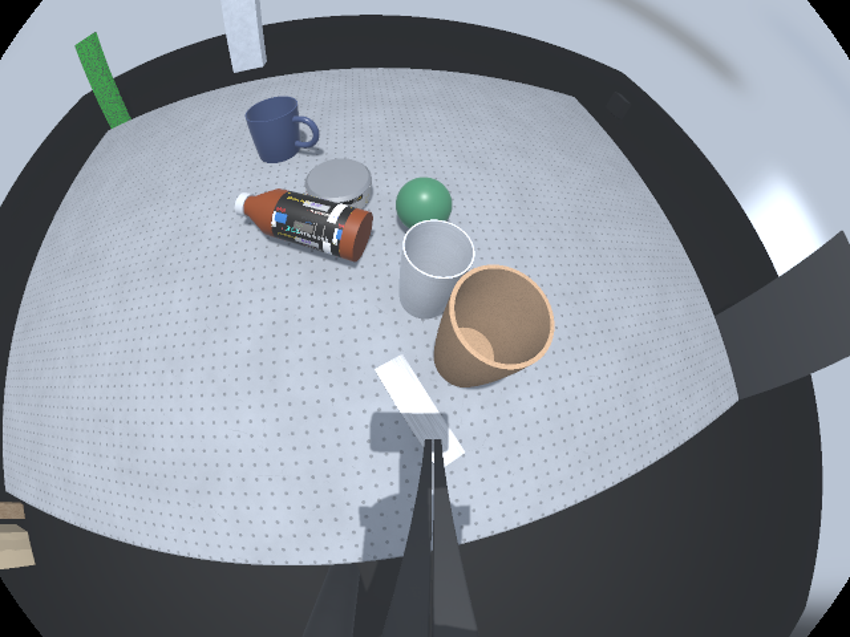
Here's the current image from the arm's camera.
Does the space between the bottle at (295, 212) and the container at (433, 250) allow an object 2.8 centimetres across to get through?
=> yes
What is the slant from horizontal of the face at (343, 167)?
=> about 0°
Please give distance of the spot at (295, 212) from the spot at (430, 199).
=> about 14.5 centimetres
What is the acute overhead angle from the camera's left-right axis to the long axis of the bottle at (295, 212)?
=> about 17°
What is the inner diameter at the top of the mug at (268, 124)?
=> about 7.6 centimetres
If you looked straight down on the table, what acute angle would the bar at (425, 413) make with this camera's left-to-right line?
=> about 57°
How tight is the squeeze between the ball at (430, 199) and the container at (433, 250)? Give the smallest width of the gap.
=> about 4.2 centimetres
